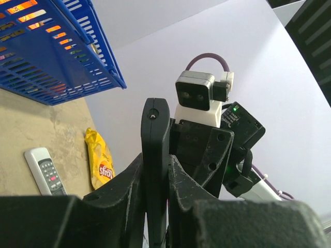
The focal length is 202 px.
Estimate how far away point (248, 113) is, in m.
0.286
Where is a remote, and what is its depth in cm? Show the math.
Pixel: (45, 171)
Edges: (34, 178), (55, 168)
Apparent size = sqrt((55 - 34)^2 + (178 - 168)^2) = 23 px
True size: about 4.6 cm
Distance = focal length * true size / apparent size = 202 * 4.6 / 23 = 40.4 cm
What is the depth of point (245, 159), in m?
0.328
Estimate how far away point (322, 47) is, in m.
2.150
